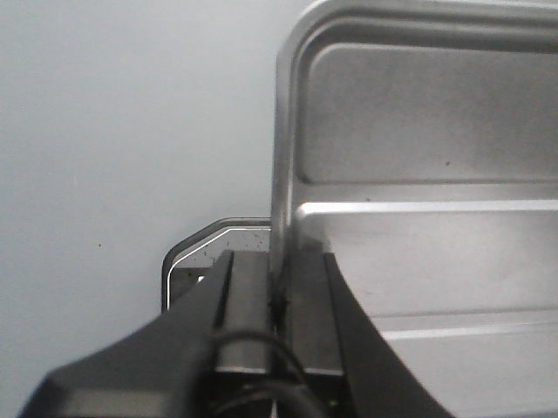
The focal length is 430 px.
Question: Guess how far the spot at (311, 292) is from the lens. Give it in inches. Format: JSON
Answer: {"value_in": 4}

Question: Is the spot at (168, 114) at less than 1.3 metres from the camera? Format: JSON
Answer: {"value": true}

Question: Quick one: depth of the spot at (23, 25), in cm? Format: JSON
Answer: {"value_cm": 97}

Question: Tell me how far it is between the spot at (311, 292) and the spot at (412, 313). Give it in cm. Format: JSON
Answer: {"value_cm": 8}

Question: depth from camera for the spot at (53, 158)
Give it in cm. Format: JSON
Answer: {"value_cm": 85}

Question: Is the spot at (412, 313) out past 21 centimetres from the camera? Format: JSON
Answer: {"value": false}

